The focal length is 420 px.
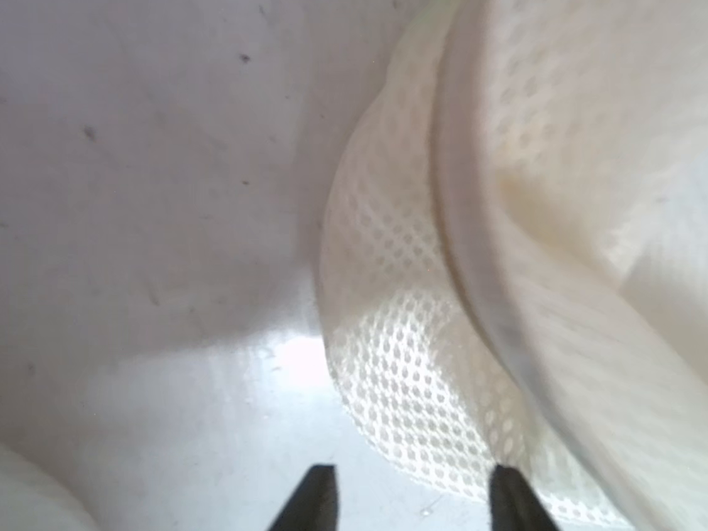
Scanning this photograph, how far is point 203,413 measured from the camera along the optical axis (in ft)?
0.417

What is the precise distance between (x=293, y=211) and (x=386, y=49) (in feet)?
0.137

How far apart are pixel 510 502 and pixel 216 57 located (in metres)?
0.102

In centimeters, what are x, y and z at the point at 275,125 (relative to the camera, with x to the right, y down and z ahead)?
(-1.7, -3.0, 9.8)

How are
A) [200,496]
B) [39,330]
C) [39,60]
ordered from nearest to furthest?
[39,60]
[39,330]
[200,496]

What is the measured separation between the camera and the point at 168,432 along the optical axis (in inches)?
5.04

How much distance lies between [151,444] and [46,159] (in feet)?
0.247

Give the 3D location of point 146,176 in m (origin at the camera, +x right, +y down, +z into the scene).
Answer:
(-0.045, -0.019, 0.100)

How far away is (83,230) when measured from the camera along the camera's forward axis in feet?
0.338

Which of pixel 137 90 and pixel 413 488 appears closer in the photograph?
pixel 137 90

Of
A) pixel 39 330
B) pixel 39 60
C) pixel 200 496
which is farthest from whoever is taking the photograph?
pixel 200 496

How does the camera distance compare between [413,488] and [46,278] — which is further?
[413,488]

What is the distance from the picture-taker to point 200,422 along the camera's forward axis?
0.421ft

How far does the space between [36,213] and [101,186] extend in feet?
0.046

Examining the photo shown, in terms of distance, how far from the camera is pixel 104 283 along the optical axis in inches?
4.28

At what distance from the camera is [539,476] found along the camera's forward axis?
0.108m

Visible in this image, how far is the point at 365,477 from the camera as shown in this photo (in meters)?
0.145

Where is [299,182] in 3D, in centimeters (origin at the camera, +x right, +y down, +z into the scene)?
(-1.2, -1.9, 10.4)

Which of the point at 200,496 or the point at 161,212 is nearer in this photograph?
the point at 161,212

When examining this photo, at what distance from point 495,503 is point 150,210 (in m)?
0.096

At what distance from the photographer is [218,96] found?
94mm

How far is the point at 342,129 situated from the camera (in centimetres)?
10.0

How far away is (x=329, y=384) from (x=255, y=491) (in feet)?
0.141
